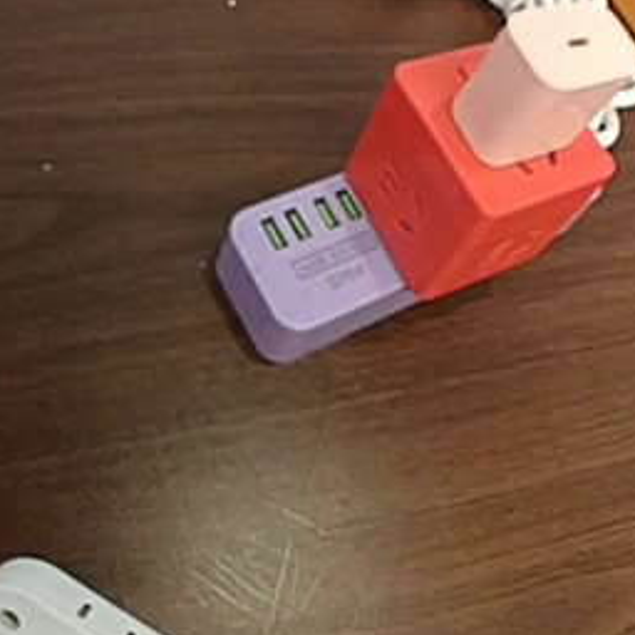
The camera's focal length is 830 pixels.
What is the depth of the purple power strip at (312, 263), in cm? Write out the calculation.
Physical size ≈ 5.6 cm
Opposite edges: (232, 304), (374, 233)
Size in pixels = √((374 - 232)² + (304 - 233)²) = 159 px
Distance = focal length × physical size / size in pixels = 830 × 5.6 / 159 = 29.2 cm
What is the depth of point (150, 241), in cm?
31.4
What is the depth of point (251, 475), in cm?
28.4
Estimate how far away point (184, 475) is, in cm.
28.0
